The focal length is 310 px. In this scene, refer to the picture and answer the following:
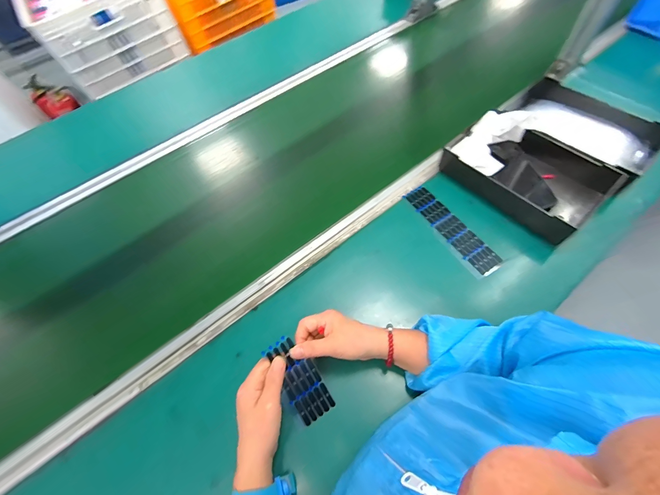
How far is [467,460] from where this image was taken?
0.238 metres

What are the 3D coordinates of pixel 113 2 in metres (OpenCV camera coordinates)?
(-0.802, -0.910, 1.147)

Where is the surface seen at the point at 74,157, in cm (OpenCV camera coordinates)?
(-93.5, -33.0, 113.0)

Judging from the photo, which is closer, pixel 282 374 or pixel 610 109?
pixel 282 374

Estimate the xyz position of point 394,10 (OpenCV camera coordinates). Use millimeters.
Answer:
(220, -803, 1046)

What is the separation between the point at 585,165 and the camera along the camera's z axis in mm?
548

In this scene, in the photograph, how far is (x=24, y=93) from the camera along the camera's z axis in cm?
158.0

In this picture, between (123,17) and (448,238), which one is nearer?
(448,238)

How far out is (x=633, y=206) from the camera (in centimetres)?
58.1

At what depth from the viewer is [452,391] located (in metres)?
0.308

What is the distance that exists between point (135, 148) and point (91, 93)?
0.882 feet

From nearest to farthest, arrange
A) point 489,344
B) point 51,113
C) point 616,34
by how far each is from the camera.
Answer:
point 489,344 → point 616,34 → point 51,113

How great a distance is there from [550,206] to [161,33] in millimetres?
1534

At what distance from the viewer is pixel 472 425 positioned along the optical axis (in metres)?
0.262

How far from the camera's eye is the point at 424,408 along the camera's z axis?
31.1 cm

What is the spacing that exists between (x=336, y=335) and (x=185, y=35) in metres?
1.617

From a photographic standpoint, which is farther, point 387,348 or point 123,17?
point 123,17

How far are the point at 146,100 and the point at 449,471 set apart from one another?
5.217 feet

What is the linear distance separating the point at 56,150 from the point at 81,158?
0.071 meters

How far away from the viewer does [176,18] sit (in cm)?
135.0

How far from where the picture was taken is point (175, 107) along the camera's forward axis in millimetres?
1383

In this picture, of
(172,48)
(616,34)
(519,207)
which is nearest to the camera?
(519,207)

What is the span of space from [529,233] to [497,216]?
59mm
